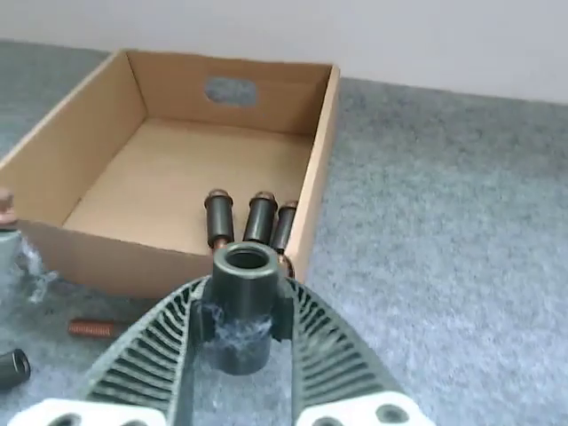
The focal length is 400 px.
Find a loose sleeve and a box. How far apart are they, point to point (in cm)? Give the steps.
Loose sleeve: pixel (13, 366), depth ~ 21.3 cm
Box: pixel (315, 169), depth ~ 23.1 cm
Gap in the image plane ~ 19.4 cm
Depth gap = 23.1 - 21.3 = 1.8 cm
Straight-line distance = sqrt(gap in the image plane**2 + depth gap**2) = sqrt(19.4**2 + 1.8**2) = 19.5 cm
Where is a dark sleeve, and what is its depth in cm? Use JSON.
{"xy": [244, 294], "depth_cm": 10.5}
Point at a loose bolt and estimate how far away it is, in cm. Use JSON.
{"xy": [93, 329], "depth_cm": 23.9}
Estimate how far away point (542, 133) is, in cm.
35.2
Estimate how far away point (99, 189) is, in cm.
32.8
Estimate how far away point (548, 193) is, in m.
0.305
